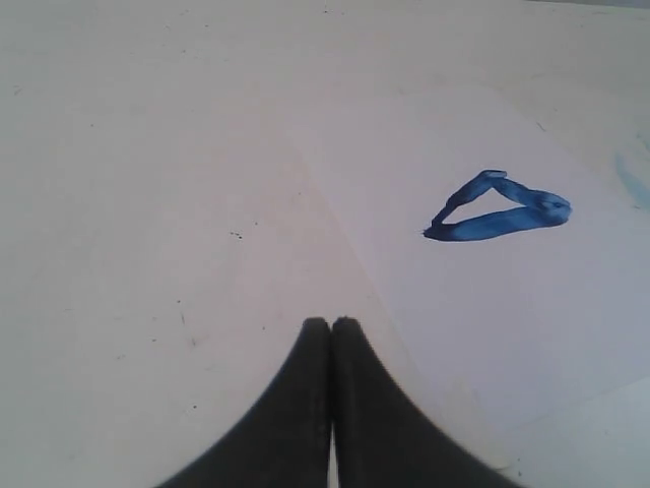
Point (154, 181) appears at a camera distance of 13 inches.
From the lens, point (441, 184) is about 14 inches away.
Measured in 3D, the distance from point (441, 184) to point (509, 147) is 3 inches.
From the lens, point (64, 221) is about 12 inches away.
The estimated depth of point (607, 72) from the camera is 21 inches.
The distance from the camera to point (509, 147) comes out to 16 inches.
